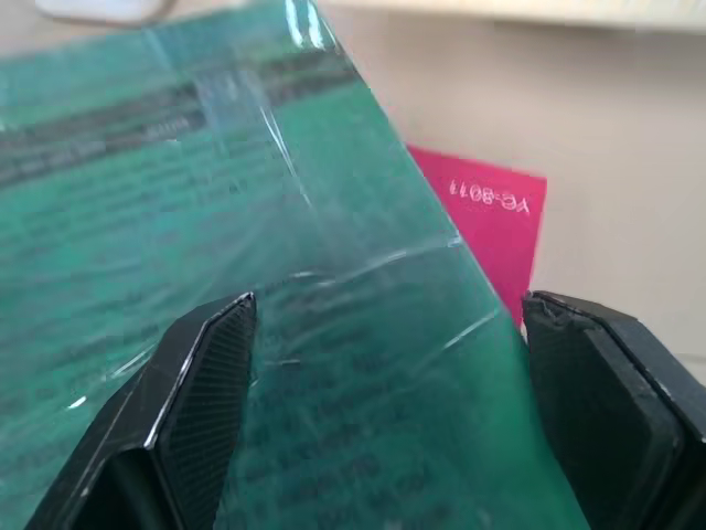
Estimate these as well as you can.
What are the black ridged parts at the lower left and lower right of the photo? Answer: The gripper's fingers
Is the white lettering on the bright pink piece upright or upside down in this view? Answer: The white lettering is upside down.
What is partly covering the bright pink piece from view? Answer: A shiny green item with printed text is in front of part of the pink piece.
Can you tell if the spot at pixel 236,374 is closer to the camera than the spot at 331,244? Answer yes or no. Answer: yes
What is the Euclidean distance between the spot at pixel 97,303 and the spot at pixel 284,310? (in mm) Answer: about 49 millimeters
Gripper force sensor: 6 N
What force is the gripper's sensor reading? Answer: The gripper force sensor reads 6 N.
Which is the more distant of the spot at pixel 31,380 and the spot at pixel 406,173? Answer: the spot at pixel 406,173
